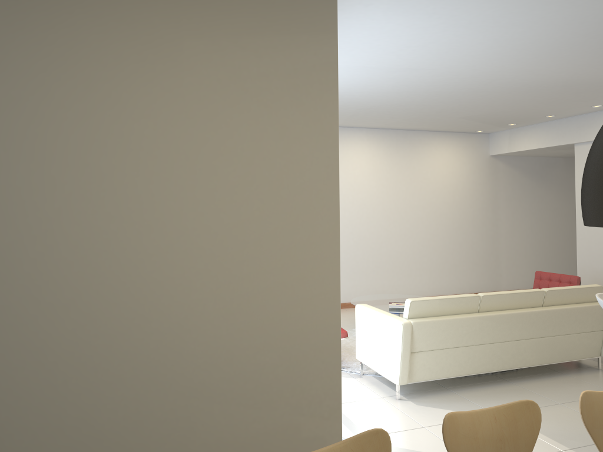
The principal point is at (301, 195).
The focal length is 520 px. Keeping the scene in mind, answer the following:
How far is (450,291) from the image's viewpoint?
9845mm

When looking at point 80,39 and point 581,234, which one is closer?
point 80,39

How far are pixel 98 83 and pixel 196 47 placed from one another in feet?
1.63

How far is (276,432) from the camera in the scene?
104 inches

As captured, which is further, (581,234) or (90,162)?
(581,234)

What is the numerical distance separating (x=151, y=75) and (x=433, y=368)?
12.3 ft

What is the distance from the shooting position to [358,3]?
366 cm

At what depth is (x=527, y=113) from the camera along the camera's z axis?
26.6 ft

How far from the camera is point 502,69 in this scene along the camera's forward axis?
5436mm

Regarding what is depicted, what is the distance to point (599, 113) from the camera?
25.9ft

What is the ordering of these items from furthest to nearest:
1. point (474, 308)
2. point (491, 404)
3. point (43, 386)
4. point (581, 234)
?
point (581, 234) → point (474, 308) → point (491, 404) → point (43, 386)

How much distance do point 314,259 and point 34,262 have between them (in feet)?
4.32

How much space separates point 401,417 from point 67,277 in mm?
3151

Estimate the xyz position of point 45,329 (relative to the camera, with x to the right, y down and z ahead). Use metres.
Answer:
(-1.13, 0.59, 2.30)

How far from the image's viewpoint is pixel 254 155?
2.64 m

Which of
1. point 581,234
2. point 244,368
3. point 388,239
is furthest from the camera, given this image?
point 388,239

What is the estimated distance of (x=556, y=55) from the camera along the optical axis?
195 inches

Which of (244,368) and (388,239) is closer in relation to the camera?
(244,368)

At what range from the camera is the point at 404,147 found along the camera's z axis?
960 centimetres

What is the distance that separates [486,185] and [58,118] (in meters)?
9.14

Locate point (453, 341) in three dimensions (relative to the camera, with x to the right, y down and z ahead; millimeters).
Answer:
(1416, 1363, 4851)

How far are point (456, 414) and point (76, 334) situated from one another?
5.59 feet

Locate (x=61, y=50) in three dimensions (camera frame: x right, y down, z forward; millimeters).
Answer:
(-1083, -652, 2352)
